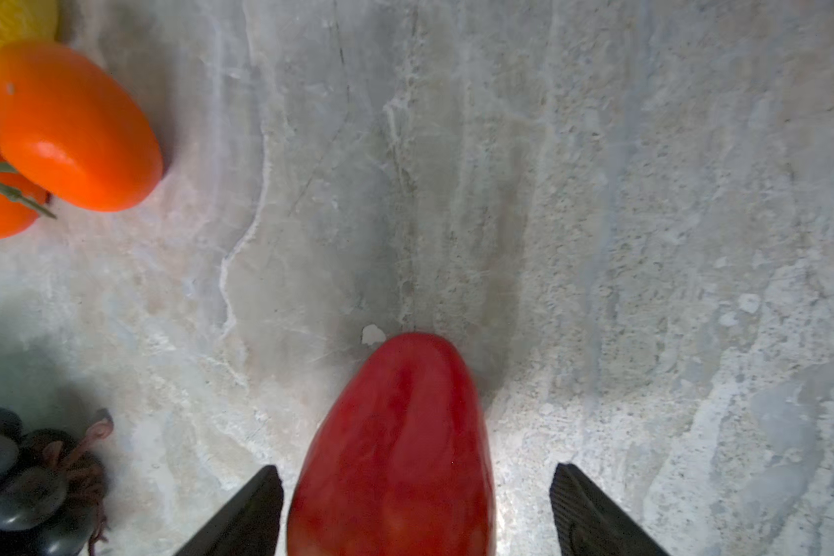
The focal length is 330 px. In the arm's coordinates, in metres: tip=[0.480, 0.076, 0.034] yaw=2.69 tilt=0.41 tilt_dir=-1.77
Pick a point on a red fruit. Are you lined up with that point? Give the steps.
Red fruit: at (390, 521)
Going straight down, the gripper lands at: (413, 484)
Offset right in the picture: about -0.003 m
Offset up in the picture: about 0.002 m
Picture right, in the arm's axes = (cos(yaw), sin(yaw)) = (cos(2.69), sin(2.69)) = (-0.900, 0.436)
Picture up, in the arm's axes = (-sin(yaw), cos(yaw)) = (-0.436, -0.900)
Move = offset right * picture right + offset up * picture up = -0.003 * (-0.900, 0.436) + 0.002 * (-0.436, -0.900) = (0.002, -0.003) m
New position = tip + move = (0.480, 0.076) + (0.002, -0.003) = (0.482, 0.073) m
Length of the move = sqrt(0.002^2 + (-0.003)^2) = 0.004 m
Lined up (within 0.02 m)? 0.004 < 0.02, so yes
